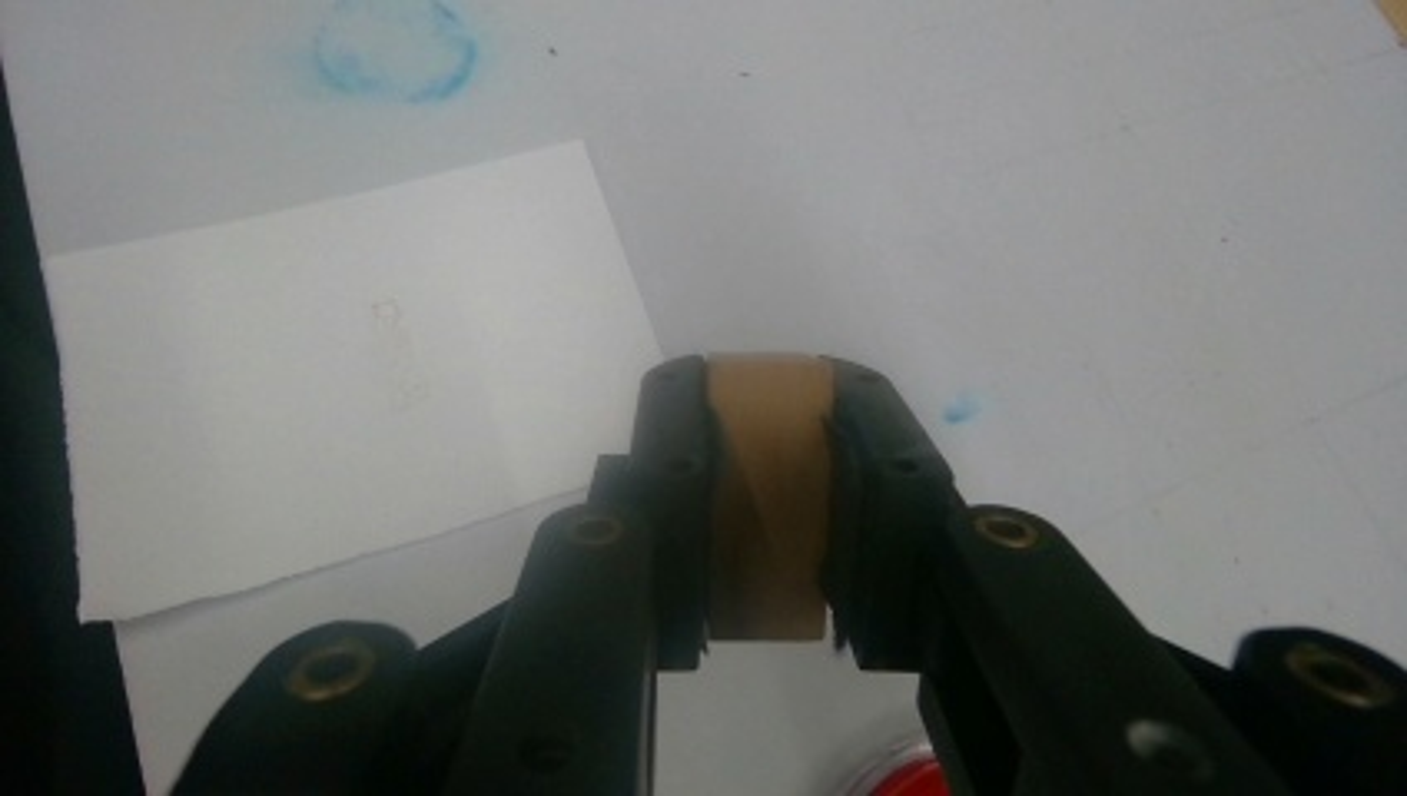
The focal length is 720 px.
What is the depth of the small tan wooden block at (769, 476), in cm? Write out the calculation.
Physical size ~ 3.8 cm
Edges: (769, 359), (769, 638)
Size in the image = 638 - 359 = 279 px
Depth = focal length * physical size / size in the image = 720 * 3.8 / 279 = 9.8 cm
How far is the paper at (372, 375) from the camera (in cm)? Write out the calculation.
Physical size ~ 14.9 cm
Edges: (71, 442), (644, 316)
Size in the image = sqrt((644 - 71)**2 + (442 - 316)**2) = 587 px
Depth = focal length * physical size / size in the image = 720 * 14.9 / 587 = 18.3 cm
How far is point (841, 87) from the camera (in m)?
0.248
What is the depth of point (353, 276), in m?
0.202
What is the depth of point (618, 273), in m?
0.213
